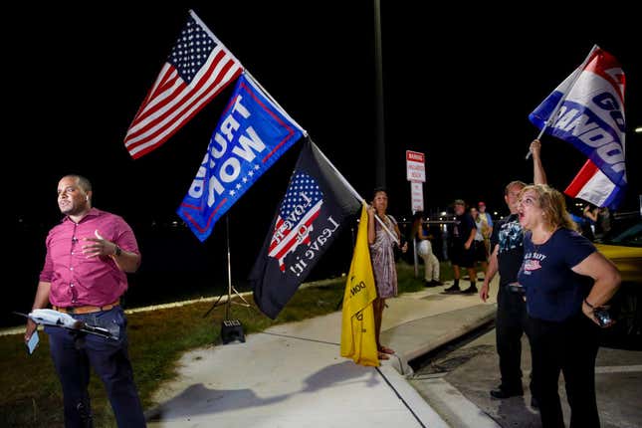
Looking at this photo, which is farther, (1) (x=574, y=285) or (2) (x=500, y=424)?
(2) (x=500, y=424)

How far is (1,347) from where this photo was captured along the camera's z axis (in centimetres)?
558

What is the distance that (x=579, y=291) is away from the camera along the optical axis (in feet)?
9.27

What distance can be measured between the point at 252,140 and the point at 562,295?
2.99 metres

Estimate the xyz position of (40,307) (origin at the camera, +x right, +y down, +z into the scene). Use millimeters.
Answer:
(-2020, 670, 3279)

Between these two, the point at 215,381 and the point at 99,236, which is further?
the point at 215,381

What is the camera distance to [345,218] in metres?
4.48

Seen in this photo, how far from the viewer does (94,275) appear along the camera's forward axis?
308cm

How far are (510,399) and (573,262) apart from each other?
192cm

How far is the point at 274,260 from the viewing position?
4.40 metres

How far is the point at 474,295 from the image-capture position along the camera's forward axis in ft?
30.2

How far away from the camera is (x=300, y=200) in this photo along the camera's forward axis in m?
4.53

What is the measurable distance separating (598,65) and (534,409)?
11.8 feet

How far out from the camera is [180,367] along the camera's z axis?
4.92 metres

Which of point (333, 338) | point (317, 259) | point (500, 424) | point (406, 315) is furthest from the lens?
point (406, 315)

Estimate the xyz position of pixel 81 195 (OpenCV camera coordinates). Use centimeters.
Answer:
(-166, -13, 315)

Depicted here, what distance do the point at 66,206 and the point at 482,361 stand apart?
462cm

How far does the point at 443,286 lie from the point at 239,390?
23.3 ft

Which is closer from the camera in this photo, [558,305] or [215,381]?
[558,305]

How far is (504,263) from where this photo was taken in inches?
161

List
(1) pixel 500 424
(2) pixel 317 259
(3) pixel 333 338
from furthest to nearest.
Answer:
(3) pixel 333 338, (2) pixel 317 259, (1) pixel 500 424

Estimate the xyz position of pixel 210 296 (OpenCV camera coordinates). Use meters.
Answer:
(-2.50, 1.86, 10.31)

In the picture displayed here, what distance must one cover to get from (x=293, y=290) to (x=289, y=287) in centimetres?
5
